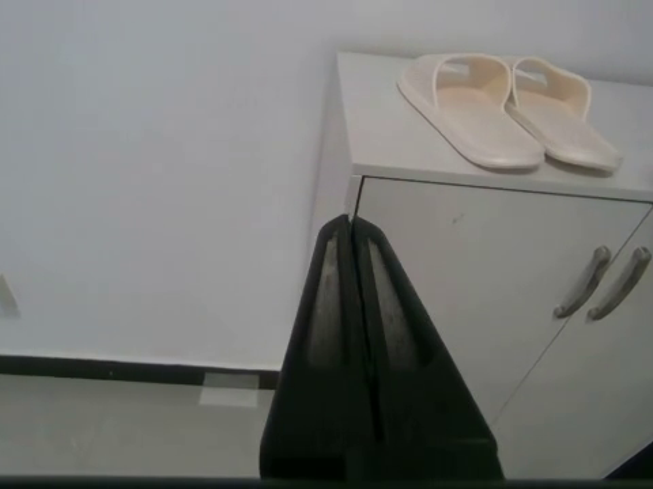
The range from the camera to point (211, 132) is 51cm.
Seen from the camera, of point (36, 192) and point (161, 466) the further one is point (161, 466).
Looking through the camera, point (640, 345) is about 42cm away.
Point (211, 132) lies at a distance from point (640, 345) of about 49cm.
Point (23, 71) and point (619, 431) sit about 78cm from each other.
